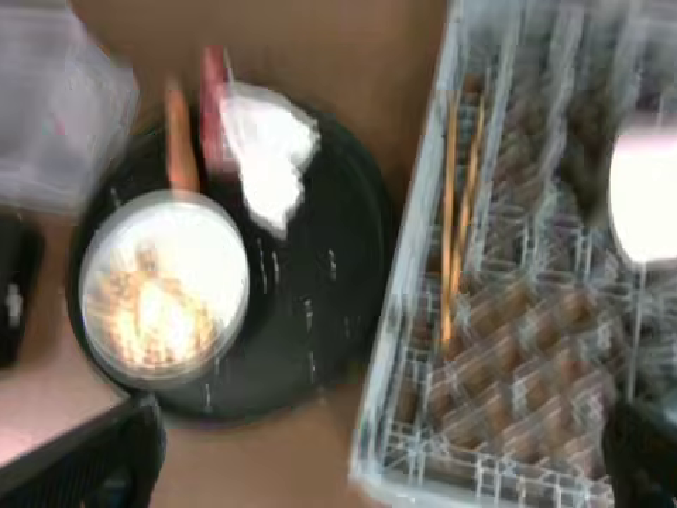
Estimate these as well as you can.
**Question:** I need to know which of pixel (23,298) and the small white bowl at (663,191) is farther from the camera. Use a full sentence.
**Answer:** From the camera's viewpoint, the farther of pixel (23,298) and the small white bowl at (663,191) is pixel (23,298).

**Question:** Determine the distance from pixel (380,143) to the small white bowl at (663,191). Use a full sentence.
**Answer:** As the crow flies, pixel (380,143) to the small white bowl at (663,191) is 28.1 cm.

**Question:** Is the distance from the camera to pixel (247,24) greater than the distance to pixel (380,143)? Write 1 for yes and 0 for no.
**Answer:** 1

**Question:** the depth at pixel (312,440)? Use a full sentence.
**Answer:** Pixel (312,440) is at a depth of 44.3 cm.

**Question:** does pixel (635,352) exceed 30 cm in distance from the camera
Write 1 for yes and 0 for no.
**Answer:** 1

**Question:** Could you estimate how far pixel (636,96) is from the camera? Use a full sentence.
**Answer:** Looking through the camera, pixel (636,96) is about 44.1 cm away.

